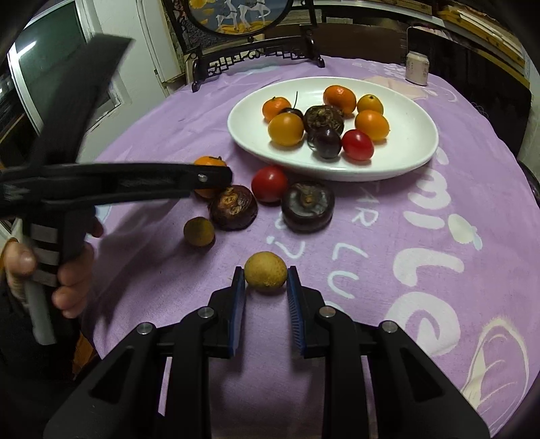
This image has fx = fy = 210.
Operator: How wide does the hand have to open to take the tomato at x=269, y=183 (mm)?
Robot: 29 millimetres
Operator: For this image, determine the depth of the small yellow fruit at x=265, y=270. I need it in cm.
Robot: 11.1 centimetres
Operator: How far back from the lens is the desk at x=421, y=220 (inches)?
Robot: 5.5 inches
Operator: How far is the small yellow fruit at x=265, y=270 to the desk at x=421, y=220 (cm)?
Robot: 13.6 centimetres
